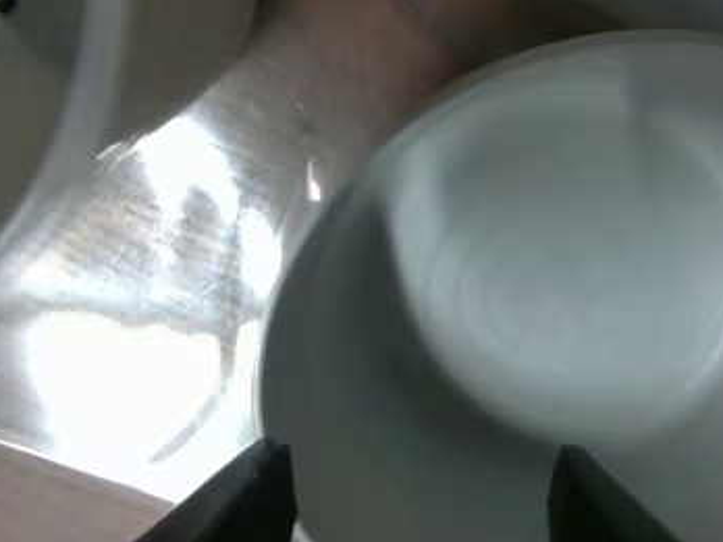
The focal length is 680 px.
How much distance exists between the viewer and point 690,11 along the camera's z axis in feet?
0.442

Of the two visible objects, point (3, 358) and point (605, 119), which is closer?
point (605, 119)

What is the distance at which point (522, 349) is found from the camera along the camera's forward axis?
0.162 meters

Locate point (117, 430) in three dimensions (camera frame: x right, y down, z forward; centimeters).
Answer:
(-6.4, 4.2, 18.4)

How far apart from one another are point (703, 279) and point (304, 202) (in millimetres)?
95

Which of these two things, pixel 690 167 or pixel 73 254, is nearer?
pixel 690 167

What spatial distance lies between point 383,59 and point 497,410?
8.9 centimetres

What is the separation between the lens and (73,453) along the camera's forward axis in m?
0.188

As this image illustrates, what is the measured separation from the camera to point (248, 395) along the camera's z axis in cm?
17.8

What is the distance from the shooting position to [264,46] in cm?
14.2

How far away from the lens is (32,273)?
167 millimetres

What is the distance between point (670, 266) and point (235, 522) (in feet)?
0.391

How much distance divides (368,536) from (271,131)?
8.8cm

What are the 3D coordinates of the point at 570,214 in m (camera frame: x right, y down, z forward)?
(0.047, -0.012, 0.147)

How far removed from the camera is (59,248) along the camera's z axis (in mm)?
164

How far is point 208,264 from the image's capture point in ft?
0.536

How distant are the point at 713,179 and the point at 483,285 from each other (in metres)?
0.055

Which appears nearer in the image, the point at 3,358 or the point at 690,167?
the point at 690,167

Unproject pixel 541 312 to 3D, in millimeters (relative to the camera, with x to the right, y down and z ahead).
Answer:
(43, 10, 158)

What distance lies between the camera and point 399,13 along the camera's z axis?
0.138 metres

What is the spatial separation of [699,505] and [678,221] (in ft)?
0.218
